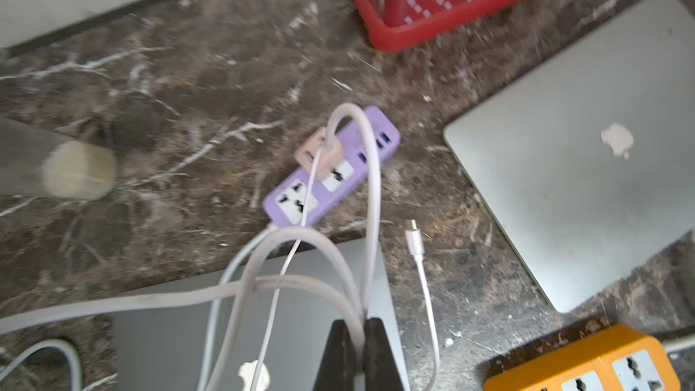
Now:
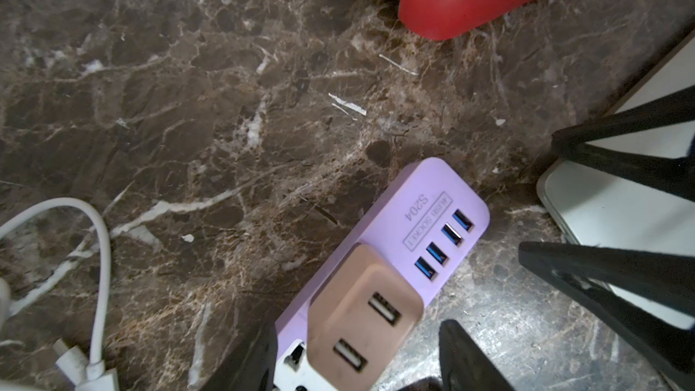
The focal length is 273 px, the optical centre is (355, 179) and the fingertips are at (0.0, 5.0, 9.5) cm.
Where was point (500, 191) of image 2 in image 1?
[422, 136]
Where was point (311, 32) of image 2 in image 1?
[328, 48]
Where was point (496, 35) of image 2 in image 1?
[430, 51]
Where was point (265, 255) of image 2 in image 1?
[292, 153]
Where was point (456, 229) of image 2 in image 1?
[380, 140]
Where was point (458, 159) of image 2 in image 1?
[398, 116]
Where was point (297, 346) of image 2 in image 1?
[298, 183]
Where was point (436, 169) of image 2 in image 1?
[373, 111]
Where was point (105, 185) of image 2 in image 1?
[228, 113]
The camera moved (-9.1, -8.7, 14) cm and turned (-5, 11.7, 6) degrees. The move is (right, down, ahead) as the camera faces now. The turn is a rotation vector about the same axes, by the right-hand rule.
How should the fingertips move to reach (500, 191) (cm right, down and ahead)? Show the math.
In image 1: (422, 136)
Lens distortion: small
With the camera's turn undone = (422, 136) rotated by (5, -11.7, -6) degrees = (360, 109)
Shift in x = 360 - 500 = -140 px
Pixels from centre = 360 - 355 = 5 px
Depth = (focal length * move right - pixels from centre * move ahead) / shift = (273 * (-9.1) - 5 * 14) / (-140) = (-2484.3 - 70) / (-140) = -2554.3 / (-140) = 18.2 cm
Right of the camera = (x - centre x) * depth / focal length = (500 - 355) * 18.2 / 273 = 9.7 cm
Down from the camera = (y - centre y) * depth / focal length = (191 - 179) * 18.2 / 273 = 0.8 cm
Offset = (right, down, depth) - fingertips = (9.7, 0.8, 18.2) - (0.0, 5.0, 9.5) = (9.7, -4.2, 8.7) cm
If I closed now, would that point be between the fingertips? no
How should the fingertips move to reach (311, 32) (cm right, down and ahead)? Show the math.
In image 1: (328, 48)
Lens distortion: small
With the camera's turn undone = (328, 48) rotated by (5, -11.7, -6) degrees = (250, 17)
Shift in x = 250 - 311 = -61 px
Pixels from centre = 250 - 355 = -105 px
Depth = (focal length * move right - pixels from centre * move ahead) / shift = (273 * (-9.1) - (-105) * 14) / (-61) = (-2484.3 - (-1470)) / (-61) = -1014.3 / (-61) = 16.6 cm
Right of the camera ≈ -2.7 cm
Down from the camera ≈ -8.4 cm
Offset = (right, down, depth) - fingertips = (-2.7, -8.4, 16.6) - (0.0, 5.0, 9.5) = (-2.7, -13.4, 7.1) cm
If I closed now, would that point be between the fingertips? no
